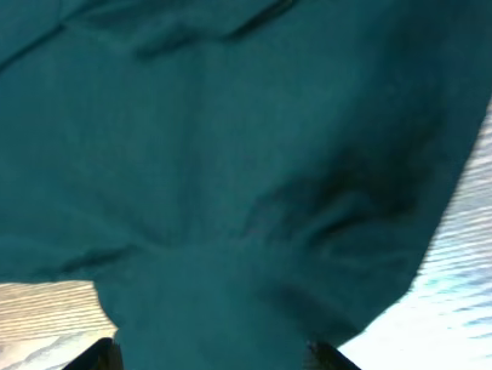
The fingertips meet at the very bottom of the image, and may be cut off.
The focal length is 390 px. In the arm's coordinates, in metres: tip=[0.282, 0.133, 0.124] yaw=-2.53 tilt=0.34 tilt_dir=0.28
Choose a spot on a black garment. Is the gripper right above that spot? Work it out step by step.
Black garment: pixel (196, 152)
Where the gripper would land: (290, 209)
Offset right in the picture ~ -0.056 m
Offset up in the picture ~ 0.027 m
Picture right, in the arm's axes = (cos(yaw), sin(yaw)) = (cos(-2.53), sin(-2.53)) = (-0.819, -0.574)
Picture up, in the arm's axes = (-sin(yaw), cos(yaw)) = (0.574, -0.819)
Move = offset right * picture right + offset up * picture up = -0.056 * (-0.819, -0.574) + 0.027 * (0.574, -0.819) = (0.061, 0.010) m
New position = tip + move = (0.282, 0.133) + (0.061, 0.010) = (0.343, 0.143) m
Distance to move = sqrt(0.061**2 + 0.010**2) = 0.062 m
Lined up (within 0.02 m)? 0.062 >= 0.02, so no
